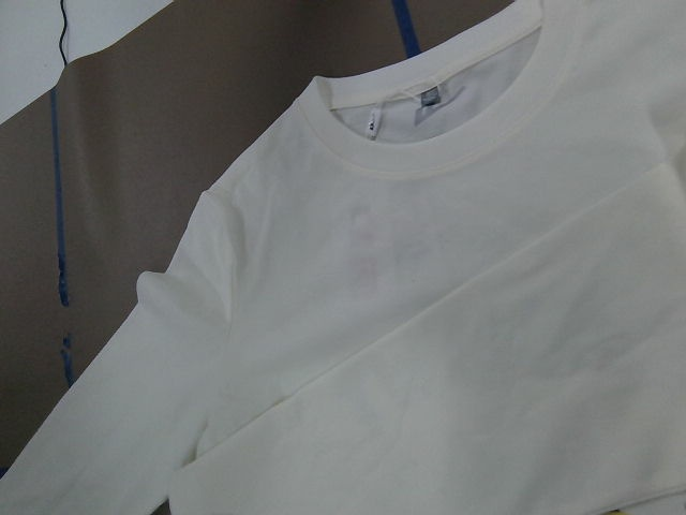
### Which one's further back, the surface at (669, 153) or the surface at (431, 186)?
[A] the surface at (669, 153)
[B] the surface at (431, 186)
[B] the surface at (431, 186)

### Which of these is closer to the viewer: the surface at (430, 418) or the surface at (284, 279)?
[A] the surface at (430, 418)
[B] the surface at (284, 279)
[A] the surface at (430, 418)

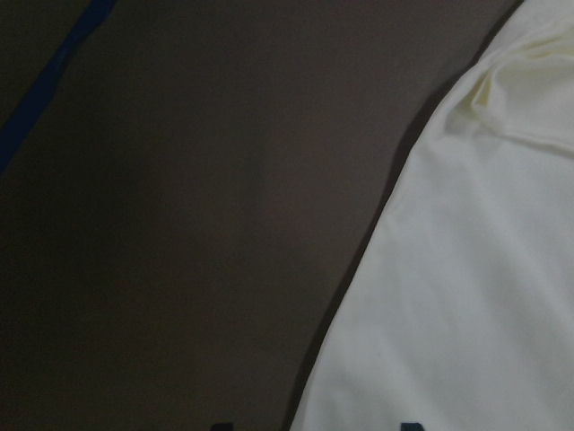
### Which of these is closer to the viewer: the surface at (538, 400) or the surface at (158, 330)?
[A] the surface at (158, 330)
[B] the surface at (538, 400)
[A] the surface at (158, 330)

